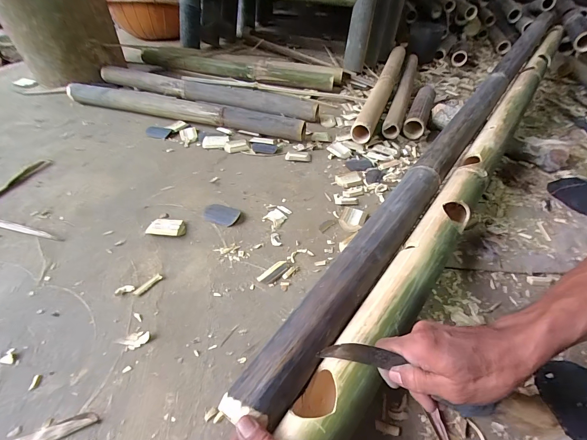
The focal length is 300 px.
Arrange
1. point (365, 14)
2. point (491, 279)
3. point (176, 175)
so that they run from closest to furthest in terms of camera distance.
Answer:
1. point (491, 279)
2. point (176, 175)
3. point (365, 14)

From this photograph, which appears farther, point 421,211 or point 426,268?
point 421,211

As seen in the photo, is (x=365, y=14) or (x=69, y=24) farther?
(x=365, y=14)

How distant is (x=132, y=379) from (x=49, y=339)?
0.441 ft

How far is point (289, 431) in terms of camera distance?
11.81 inches

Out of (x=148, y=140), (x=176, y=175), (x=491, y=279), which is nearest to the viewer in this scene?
(x=491, y=279)

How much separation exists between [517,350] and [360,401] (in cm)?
16.4

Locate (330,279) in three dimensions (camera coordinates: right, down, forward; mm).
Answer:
(51, 80, 404)

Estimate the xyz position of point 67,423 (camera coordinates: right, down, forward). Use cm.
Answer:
(-25.3, 23.0, 34.8)

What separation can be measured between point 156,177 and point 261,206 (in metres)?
0.240

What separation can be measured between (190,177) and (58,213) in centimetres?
24.2

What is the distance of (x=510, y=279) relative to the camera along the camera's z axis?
1.656 feet

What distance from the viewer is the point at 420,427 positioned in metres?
0.356

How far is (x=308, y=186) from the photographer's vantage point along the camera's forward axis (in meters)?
0.652

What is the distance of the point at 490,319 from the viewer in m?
0.456

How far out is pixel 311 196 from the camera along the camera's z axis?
2.059ft

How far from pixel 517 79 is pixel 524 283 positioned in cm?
61.5

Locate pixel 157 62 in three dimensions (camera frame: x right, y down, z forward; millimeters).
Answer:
(-451, -525, 1023)

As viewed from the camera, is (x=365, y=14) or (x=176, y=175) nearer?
(x=176, y=175)

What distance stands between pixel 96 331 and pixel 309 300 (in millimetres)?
300

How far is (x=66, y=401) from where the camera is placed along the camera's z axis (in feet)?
1.215

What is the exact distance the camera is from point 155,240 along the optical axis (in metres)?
0.538

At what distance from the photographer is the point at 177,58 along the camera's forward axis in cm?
99.4
